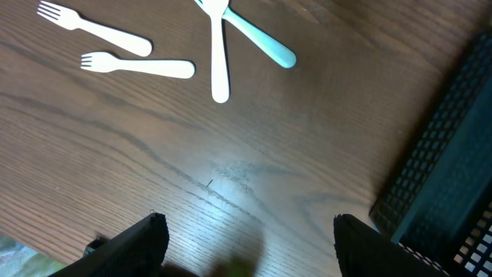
### Right or left: which direction should I push the white handle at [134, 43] to close its gap with the photo's centre line?
Right

### Say someone nudges the white handle straight away from the middle of the picture. Would it slide left or right?
Left

